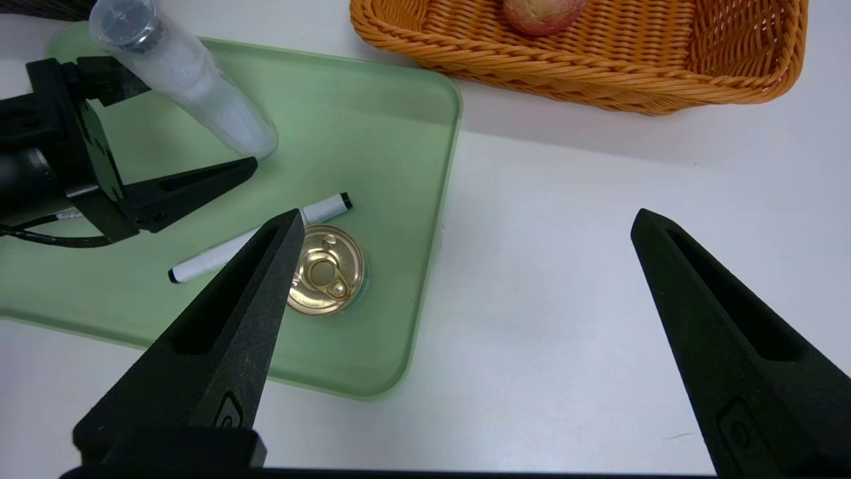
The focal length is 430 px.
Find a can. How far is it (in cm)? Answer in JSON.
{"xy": [329, 278], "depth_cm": 30.5}
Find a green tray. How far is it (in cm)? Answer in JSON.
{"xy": [364, 115], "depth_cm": 37.0}
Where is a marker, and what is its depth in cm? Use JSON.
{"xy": [332, 207], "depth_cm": 33.7}
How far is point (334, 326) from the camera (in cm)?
33.1
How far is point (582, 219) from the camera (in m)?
0.342
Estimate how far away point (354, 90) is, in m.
0.376
